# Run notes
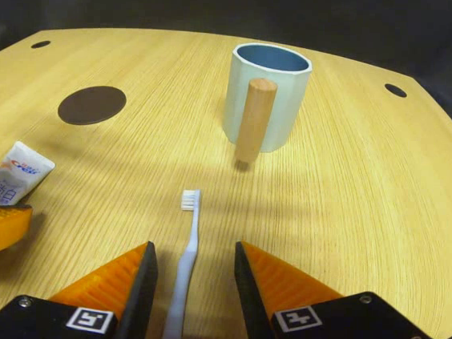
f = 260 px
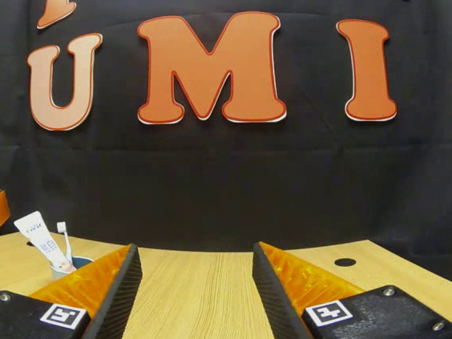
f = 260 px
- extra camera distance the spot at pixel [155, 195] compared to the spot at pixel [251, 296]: 17.0 centimetres
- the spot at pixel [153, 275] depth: 48.1 centimetres
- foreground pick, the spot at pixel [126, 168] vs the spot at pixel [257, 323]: the spot at pixel [257, 323]
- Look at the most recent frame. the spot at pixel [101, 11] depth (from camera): 46.5 centimetres
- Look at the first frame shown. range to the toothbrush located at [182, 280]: 16.1 centimetres
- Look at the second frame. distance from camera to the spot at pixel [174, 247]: 62.5 centimetres
